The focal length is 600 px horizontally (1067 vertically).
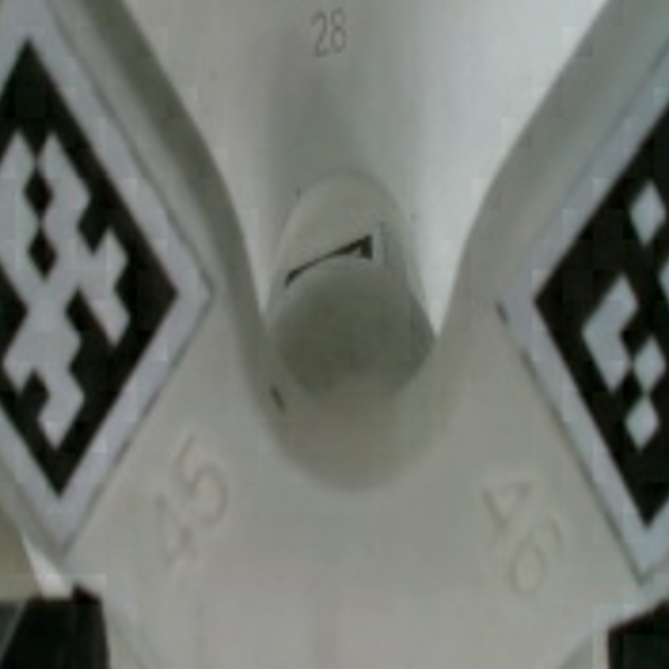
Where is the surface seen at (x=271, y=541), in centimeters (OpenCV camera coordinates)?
(-0.7, 1.3, 6.8)

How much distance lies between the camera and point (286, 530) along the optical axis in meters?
0.068

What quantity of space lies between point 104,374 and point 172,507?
0.037ft

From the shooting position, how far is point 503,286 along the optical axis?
2.43 inches

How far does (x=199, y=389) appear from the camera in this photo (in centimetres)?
6.5

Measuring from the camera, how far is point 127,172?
0.203ft

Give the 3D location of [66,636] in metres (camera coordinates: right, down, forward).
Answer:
(-0.032, 0.021, 0.073)

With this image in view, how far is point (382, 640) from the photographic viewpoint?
2.73 inches

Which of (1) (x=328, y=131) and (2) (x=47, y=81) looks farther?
(1) (x=328, y=131)

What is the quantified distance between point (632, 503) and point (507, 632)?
0.61 inches

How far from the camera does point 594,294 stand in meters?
0.061

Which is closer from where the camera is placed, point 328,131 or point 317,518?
point 317,518

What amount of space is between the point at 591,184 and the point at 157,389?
0.047 meters

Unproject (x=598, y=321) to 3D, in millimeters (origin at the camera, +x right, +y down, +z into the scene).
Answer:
(27, -1, 62)

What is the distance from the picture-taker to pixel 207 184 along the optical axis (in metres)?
0.064

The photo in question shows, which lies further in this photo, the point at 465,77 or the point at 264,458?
the point at 465,77

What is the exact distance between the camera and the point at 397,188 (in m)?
0.170

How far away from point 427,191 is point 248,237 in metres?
0.052

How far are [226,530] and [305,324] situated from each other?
27 millimetres

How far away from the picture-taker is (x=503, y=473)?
6.5 cm
